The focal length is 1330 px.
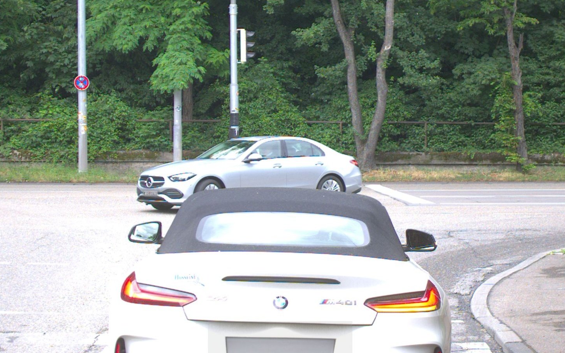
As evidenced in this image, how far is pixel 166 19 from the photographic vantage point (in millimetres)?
39153

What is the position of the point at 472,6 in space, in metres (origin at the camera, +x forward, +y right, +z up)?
(39.49, 5.63, 5.02)

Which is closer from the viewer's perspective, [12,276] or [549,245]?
[12,276]

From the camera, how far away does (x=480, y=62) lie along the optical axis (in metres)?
40.1

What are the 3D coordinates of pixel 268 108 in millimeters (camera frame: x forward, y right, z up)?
(39479, -402, 1989)

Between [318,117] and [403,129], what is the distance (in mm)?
2848

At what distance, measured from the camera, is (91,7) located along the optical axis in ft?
137

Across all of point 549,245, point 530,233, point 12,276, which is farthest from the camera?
point 530,233

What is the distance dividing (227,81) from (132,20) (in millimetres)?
3281

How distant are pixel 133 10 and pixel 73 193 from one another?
29.0 feet

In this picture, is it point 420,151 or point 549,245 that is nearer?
point 549,245

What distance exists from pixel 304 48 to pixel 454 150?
242 inches

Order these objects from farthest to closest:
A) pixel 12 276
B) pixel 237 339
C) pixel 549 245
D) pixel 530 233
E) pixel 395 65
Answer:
1. pixel 395 65
2. pixel 530 233
3. pixel 549 245
4. pixel 12 276
5. pixel 237 339

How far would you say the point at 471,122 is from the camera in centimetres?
3965

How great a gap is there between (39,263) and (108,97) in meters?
24.5

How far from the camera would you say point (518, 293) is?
13675 mm

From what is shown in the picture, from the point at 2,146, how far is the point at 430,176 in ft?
41.2

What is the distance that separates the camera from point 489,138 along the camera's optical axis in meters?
39.9

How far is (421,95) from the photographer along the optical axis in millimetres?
40971

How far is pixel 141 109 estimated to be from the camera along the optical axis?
39.6 metres

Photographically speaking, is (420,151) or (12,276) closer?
(12,276)

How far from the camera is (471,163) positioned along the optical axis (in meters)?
39.1

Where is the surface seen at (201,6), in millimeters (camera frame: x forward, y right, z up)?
(39069, -2383, 4933)
